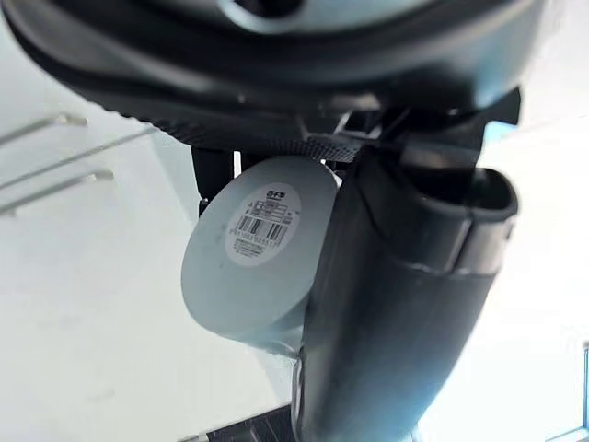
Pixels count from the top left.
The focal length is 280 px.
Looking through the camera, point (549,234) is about 17.8 in away.
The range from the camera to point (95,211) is 12.7 in.
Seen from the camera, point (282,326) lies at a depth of 3.1 in.
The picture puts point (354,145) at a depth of 2.9 in.
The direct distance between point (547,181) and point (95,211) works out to 24.3 in.
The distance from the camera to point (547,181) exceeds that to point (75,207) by 4.1 in.
